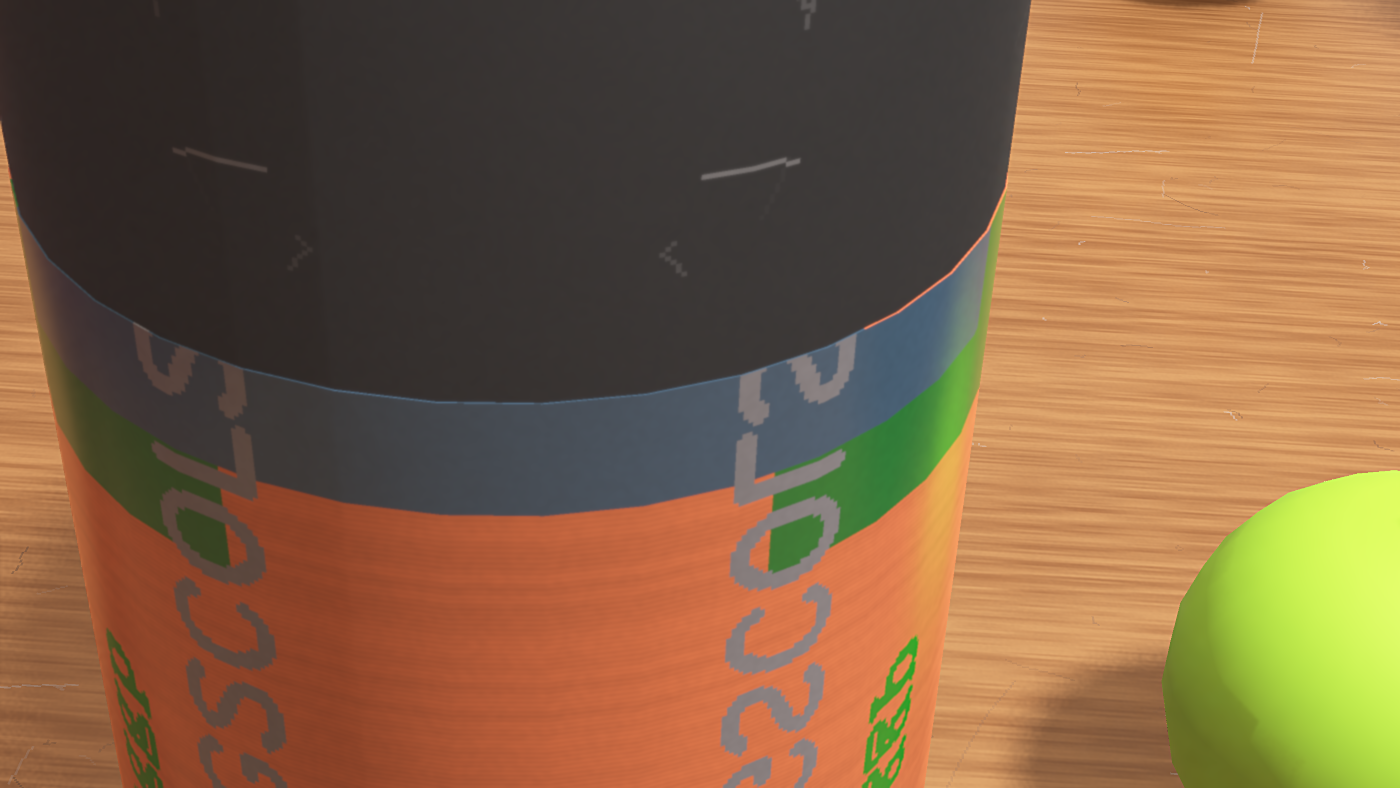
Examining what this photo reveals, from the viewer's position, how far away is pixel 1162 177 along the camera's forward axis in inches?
18.12

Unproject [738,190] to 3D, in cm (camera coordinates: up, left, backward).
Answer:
(1.2, -0.2, -12.6)

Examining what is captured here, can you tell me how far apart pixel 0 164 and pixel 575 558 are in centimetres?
34.6

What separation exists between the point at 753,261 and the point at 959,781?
0.643 feet

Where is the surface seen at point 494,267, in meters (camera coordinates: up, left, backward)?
(0.008, 0.012, -0.125)

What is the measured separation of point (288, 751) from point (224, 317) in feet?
0.12

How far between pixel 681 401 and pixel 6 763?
0.683 feet

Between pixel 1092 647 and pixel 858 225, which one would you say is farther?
pixel 1092 647

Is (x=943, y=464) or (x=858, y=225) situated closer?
(x=858, y=225)

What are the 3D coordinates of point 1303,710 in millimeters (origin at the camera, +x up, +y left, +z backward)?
(-40, -76, -261)

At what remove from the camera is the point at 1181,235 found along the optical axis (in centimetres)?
44.0

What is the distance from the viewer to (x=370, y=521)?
137mm

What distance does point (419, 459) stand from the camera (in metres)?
0.13

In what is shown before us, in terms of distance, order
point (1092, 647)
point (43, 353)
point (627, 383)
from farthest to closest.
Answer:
point (1092, 647)
point (43, 353)
point (627, 383)

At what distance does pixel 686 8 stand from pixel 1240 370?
30.3 cm

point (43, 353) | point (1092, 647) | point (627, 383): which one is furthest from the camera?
point (1092, 647)

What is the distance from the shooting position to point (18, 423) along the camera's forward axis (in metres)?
0.37

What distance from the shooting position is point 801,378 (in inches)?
5.40

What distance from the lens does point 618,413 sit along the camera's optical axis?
0.13 m

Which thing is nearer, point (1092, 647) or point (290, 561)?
point (290, 561)

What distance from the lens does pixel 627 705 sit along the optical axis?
0.15 meters

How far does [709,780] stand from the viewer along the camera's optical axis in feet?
0.51

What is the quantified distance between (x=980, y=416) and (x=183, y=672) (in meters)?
0.25
